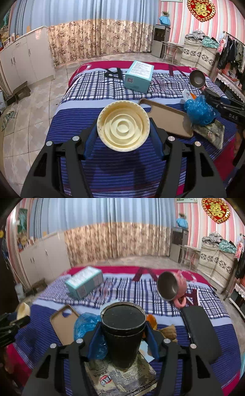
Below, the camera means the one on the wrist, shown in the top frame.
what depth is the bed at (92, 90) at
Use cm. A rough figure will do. 25cm from the camera.
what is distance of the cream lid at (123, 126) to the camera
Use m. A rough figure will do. Estimated at 0.11m.
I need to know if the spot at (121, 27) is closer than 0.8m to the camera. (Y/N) N
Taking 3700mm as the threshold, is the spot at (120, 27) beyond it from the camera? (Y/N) N
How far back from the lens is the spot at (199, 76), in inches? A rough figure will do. Looks like 12in.
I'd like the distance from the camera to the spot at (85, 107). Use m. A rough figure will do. The camera is 0.21m from the spot at (85, 107).
